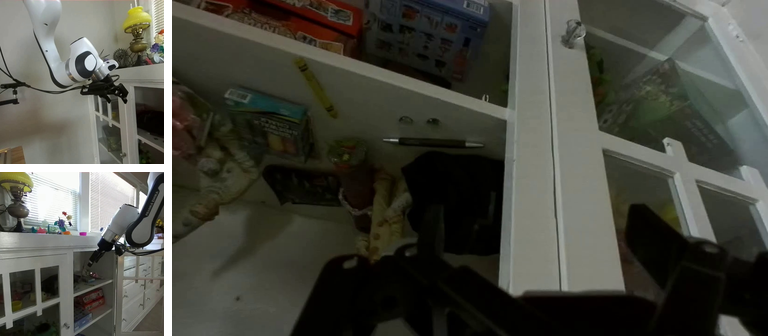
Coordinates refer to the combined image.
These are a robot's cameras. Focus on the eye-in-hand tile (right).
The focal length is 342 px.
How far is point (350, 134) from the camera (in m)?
0.459
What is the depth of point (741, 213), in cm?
44.6
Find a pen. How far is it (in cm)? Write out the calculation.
Position in the image: (432, 143)
Edges: (383, 141), (484, 145)
Apparent span = √((484 - 383)² + (145 - 141)²) = 101 px
Physical span ≈ 13.6 cm
Depth = focal length × physical span / apparent span = 342 × 13.6 / 101 = 46.1 cm
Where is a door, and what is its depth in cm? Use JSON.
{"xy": [584, 164], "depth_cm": 35.6}
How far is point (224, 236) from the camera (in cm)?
62.5
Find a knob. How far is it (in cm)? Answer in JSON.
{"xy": [574, 33], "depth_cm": 46.1}
